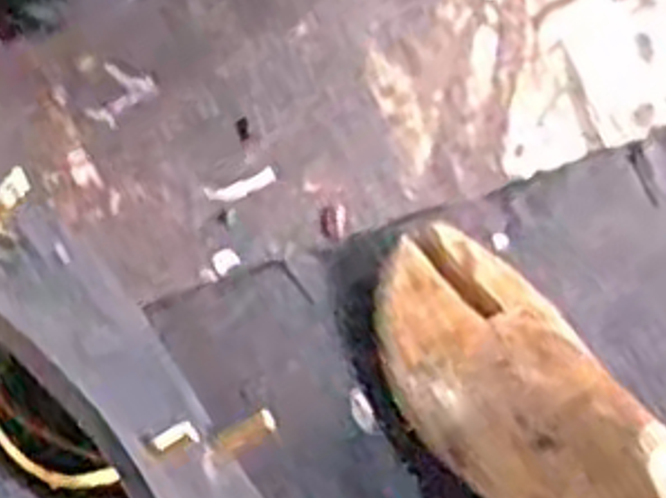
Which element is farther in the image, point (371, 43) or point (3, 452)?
point (371, 43)

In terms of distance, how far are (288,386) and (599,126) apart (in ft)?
0.717

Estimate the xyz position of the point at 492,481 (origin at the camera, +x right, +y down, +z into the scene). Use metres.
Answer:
(0.068, 0.099, 0.589)

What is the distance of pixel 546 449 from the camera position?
22.08 inches

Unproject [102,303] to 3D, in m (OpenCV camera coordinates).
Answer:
(-0.105, 0.025, 0.619)

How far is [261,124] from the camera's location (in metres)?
0.701

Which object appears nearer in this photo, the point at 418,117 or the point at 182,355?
the point at 182,355

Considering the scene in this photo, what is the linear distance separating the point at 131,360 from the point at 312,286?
0.329ft

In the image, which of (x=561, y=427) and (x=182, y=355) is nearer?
(x=561, y=427)

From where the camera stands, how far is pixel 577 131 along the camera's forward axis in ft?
2.333

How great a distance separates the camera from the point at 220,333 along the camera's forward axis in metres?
0.640

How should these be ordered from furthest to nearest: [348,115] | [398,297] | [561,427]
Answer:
[348,115]
[398,297]
[561,427]

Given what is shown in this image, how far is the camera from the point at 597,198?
682 millimetres

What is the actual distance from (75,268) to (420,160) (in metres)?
0.187

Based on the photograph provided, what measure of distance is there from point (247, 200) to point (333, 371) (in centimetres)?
10.4

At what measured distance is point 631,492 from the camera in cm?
53.9

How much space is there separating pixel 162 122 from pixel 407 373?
189mm

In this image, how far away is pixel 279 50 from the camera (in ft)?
2.366

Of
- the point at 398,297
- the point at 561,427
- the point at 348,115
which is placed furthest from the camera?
the point at 348,115

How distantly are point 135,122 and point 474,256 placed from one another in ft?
0.625

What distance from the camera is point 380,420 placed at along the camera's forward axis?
623 millimetres

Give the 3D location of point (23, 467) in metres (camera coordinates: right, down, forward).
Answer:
(-0.135, 0.095, 0.587)

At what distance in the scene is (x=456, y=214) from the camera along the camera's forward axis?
0.678 m
